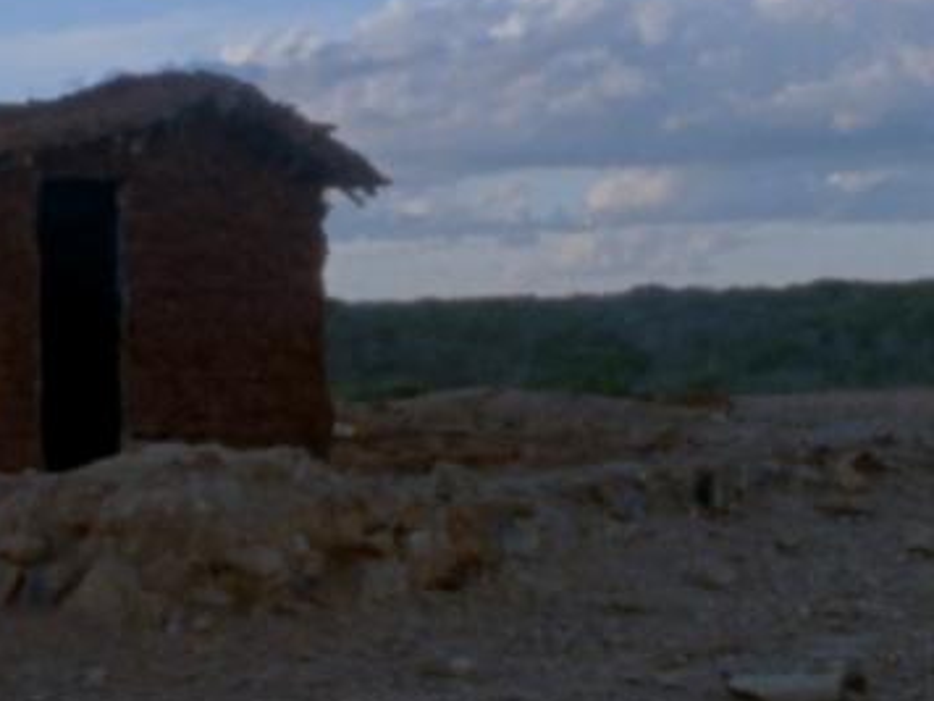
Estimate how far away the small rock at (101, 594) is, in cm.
1270.3
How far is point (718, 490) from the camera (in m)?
15.039
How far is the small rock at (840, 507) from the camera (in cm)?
1552.0
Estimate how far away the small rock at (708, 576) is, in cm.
1376.2
